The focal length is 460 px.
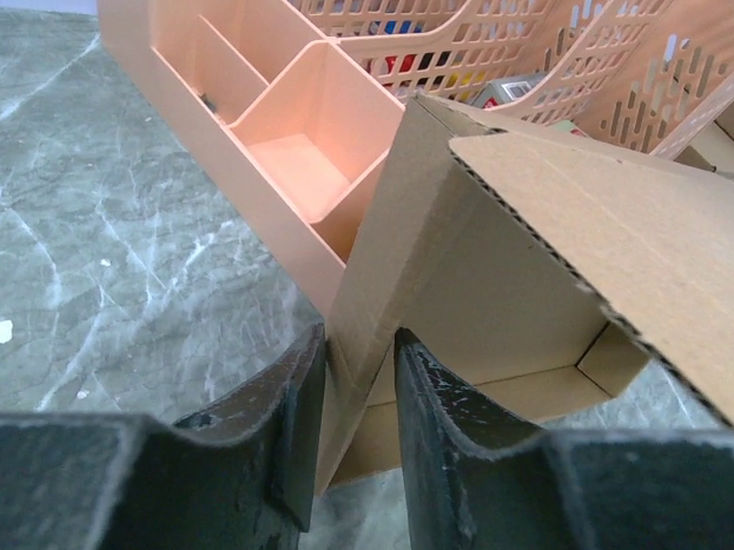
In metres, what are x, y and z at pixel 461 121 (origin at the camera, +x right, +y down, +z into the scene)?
(0.021, -0.034, 0.102)

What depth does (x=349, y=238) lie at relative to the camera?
26.6 cm

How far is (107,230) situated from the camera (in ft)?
0.787

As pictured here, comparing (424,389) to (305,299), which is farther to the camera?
(305,299)

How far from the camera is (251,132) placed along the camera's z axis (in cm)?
27.0

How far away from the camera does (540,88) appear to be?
0.971ft

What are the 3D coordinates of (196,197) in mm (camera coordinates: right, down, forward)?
(-101, -46, 274)

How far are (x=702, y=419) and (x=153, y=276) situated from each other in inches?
13.66

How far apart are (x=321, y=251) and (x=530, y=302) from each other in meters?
0.101

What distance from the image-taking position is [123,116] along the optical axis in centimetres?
29.6

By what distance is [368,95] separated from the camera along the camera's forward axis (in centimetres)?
25.1

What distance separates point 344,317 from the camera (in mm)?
139

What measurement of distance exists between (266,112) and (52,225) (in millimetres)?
128

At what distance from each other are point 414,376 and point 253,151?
208 millimetres

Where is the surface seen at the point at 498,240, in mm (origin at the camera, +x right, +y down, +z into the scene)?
(47, -12, 166)

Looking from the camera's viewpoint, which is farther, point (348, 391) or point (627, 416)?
point (627, 416)

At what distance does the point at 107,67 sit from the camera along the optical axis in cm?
32.1

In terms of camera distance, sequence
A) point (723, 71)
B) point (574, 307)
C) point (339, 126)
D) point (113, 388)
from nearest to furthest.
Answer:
1. point (113, 388)
2. point (574, 307)
3. point (339, 126)
4. point (723, 71)

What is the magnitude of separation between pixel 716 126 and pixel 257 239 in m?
0.521

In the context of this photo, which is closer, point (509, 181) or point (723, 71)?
point (509, 181)

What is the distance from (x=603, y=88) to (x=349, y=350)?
0.372 metres

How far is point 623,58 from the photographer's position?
0.368 m

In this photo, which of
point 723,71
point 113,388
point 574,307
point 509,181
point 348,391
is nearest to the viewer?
point 509,181
